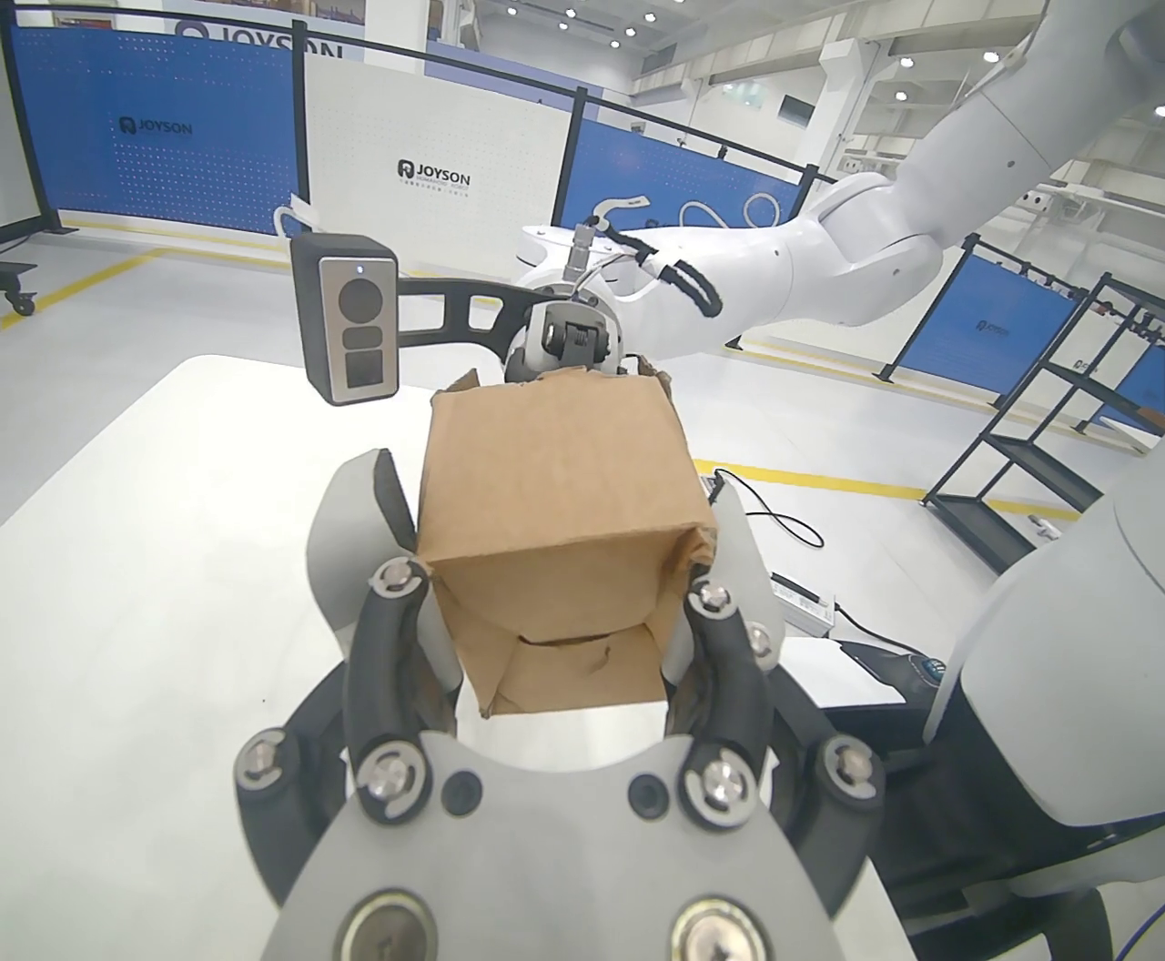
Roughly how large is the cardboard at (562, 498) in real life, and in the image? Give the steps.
True size ≈ 10.3 cm
Endpoints: (552, 373), (580, 707)
Size in the image = √((580 - 552)² + (707 - 373)²) = 335 px
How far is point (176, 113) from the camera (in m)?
2.031
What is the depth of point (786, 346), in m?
3.422
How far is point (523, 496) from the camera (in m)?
0.108
